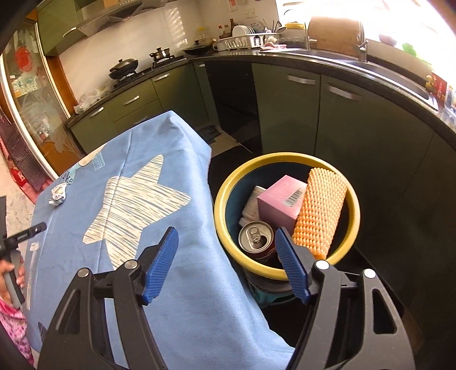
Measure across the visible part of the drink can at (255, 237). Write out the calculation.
Physical span ~ 5.4 cm
Edge pixels: (241, 229), (271, 246)
Span in the image = sqrt((271 - 241)**2 + (246 - 229)**2) = 34 px
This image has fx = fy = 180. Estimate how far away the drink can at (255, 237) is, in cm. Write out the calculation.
Depth = focal length * physical span / span in the image = 180 * 5.4 / 34 = 28.6 cm
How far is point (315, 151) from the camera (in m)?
0.670
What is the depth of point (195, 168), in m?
0.292
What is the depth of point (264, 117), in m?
0.880
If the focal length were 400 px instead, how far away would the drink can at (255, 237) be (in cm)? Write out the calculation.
Depth = focal length * physical span / span in the image = 400 * 5.4 / 34 = 63.5 cm
